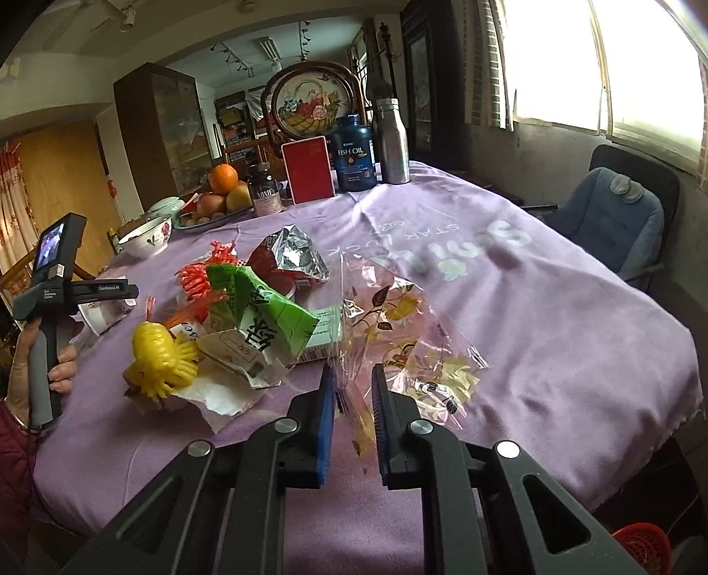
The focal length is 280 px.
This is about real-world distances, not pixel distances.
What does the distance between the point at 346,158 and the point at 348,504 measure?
2.011 feet

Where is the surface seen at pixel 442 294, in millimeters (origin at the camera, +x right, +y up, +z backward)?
(83, -6, -255)

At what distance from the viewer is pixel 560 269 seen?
0.784 ft

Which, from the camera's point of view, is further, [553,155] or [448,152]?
[448,152]

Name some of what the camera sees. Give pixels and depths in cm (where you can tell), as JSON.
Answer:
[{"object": "purple-clothed counter", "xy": [560, 319], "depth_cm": 18.9}, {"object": "bag", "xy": [399, 338]}]

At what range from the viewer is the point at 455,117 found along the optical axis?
4.813ft

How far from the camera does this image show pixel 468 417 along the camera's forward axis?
14.0 centimetres

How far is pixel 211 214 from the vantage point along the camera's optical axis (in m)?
0.593

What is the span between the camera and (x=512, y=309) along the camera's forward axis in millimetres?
218

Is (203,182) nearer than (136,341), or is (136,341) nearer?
(136,341)

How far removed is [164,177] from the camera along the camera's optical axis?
1930 mm

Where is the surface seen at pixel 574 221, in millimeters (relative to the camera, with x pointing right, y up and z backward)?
(808, 255, -786)

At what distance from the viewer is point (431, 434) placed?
70 millimetres

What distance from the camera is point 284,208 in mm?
586

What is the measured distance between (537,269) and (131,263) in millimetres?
764

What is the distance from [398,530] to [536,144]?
57.90 inches

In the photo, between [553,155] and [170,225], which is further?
[553,155]

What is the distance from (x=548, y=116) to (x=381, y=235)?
45.80 inches
